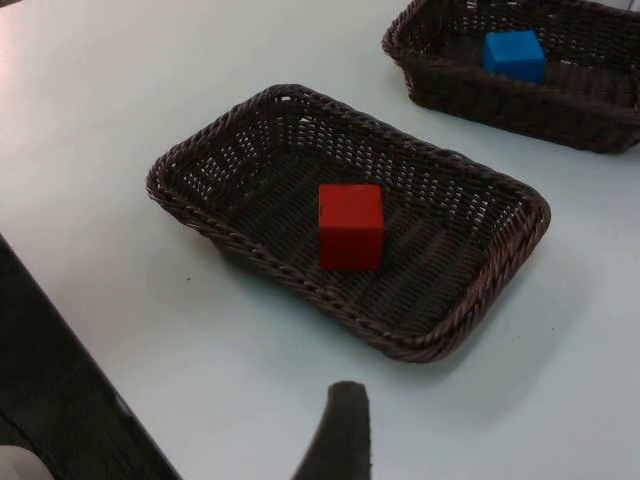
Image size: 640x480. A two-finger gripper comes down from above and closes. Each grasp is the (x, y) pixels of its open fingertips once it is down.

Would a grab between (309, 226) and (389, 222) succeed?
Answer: Yes

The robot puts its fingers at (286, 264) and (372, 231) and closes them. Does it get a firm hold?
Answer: No

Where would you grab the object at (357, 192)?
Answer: [[306, 232], [393, 232]]

